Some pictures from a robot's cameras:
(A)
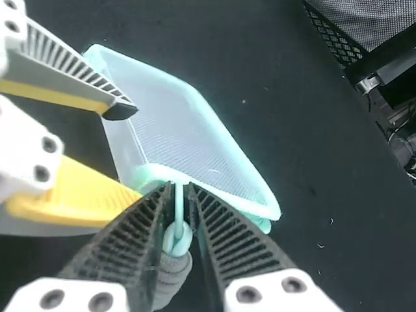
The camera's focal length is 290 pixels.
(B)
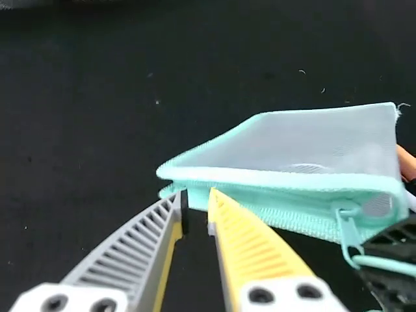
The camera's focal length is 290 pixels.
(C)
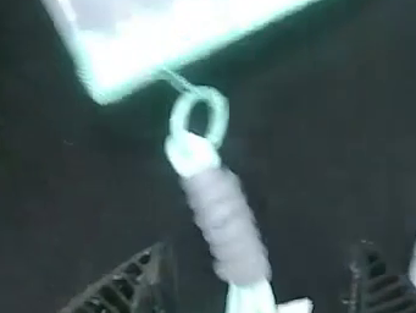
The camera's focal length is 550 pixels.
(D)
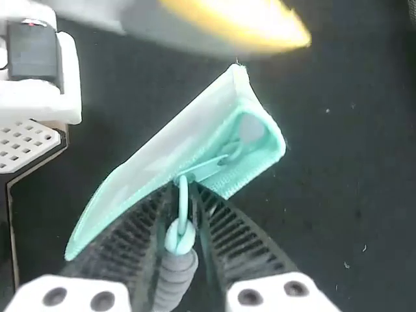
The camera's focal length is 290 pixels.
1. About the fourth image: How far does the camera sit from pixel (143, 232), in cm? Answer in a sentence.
Pixel (143, 232) appears at a camera distance of 10.1 cm.
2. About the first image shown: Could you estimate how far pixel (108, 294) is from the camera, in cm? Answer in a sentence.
Pixel (108, 294) lies at roughly 7.4 cm from the camera.
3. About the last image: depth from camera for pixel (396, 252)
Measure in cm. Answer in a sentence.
Pixel (396, 252) is at a depth of 36.7 cm.
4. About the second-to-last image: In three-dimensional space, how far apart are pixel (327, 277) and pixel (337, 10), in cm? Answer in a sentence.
A string stretched from pixel (327, 277) to pixel (337, 10) would measure 8.5 cm.
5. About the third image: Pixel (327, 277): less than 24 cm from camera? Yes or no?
yes
